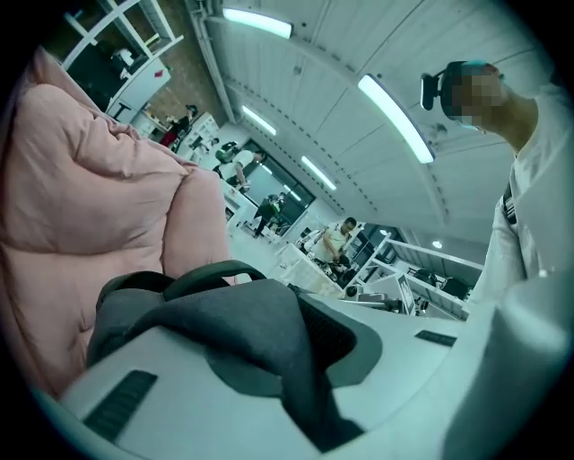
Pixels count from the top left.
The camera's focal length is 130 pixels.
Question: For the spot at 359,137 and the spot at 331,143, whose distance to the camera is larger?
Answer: The spot at 331,143.

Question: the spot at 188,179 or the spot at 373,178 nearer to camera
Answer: The spot at 188,179.

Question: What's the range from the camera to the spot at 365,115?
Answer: 5.0 feet.

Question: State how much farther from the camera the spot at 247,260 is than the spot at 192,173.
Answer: 6.5 feet.

